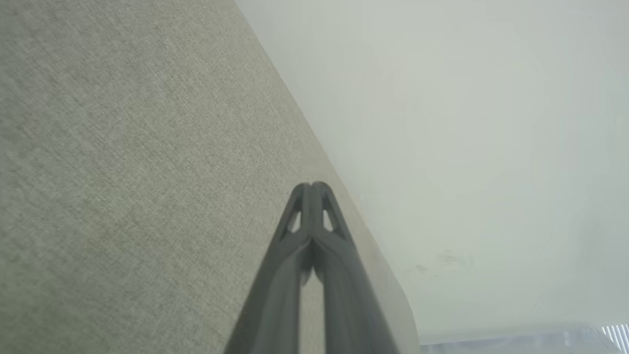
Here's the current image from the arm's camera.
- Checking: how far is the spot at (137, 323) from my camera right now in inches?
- 5.9 in
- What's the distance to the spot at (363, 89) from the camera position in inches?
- 23.4 in
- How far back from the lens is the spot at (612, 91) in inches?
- 20.8 in
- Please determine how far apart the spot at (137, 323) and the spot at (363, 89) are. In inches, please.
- 21.2 in
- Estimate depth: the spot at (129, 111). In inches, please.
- 7.0 in
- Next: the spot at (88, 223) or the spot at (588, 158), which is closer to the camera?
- The spot at (88, 223)
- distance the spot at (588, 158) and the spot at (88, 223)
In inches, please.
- 33.4 in
